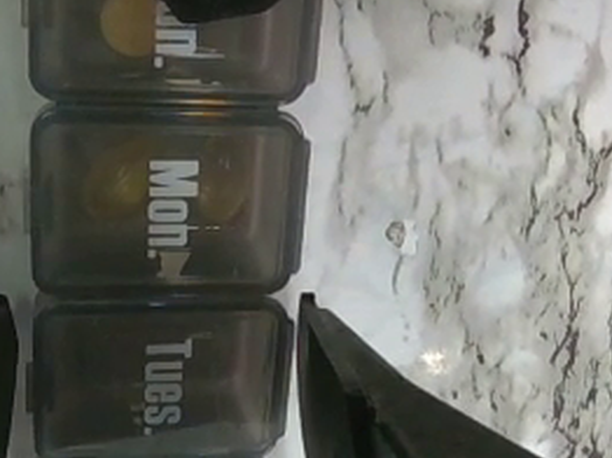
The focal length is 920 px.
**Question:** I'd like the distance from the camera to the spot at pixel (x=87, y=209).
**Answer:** 12.6 cm

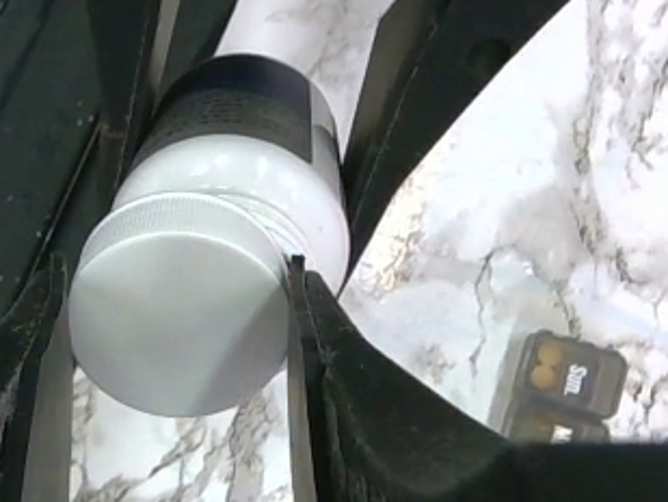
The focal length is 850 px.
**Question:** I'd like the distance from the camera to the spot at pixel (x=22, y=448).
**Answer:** 8.8 cm

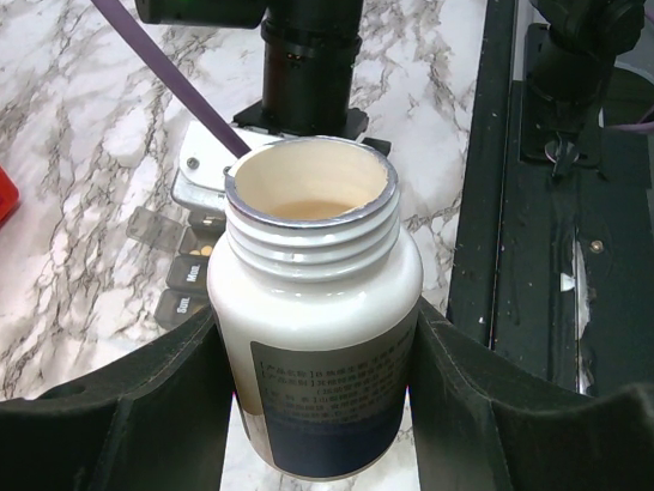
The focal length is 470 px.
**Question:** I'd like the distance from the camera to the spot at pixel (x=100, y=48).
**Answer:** 54.8 cm

